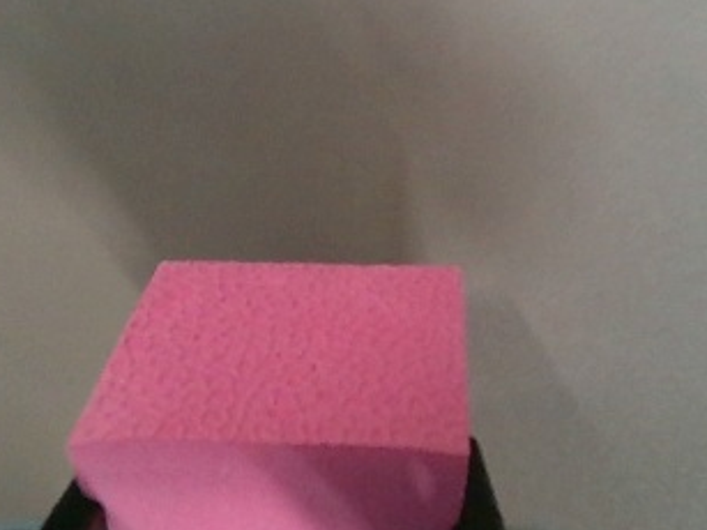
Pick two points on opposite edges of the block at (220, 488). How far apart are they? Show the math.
Actual span ~ 5.4 cm
Edges: (86, 488), (464, 488)
Span in the image = 464 - 86 = 378 px
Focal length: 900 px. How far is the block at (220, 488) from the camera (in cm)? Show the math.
Distance = focal length * actual span / span in the image = 900 * 5.4 / 378 = 12.9 cm
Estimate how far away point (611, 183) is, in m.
0.19
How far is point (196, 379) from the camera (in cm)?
13.7
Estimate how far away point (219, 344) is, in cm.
14.6
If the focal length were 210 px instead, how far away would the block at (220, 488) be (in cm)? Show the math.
Distance = focal length * actual span / span in the image = 210 * 5.4 / 378 = 3.0 cm
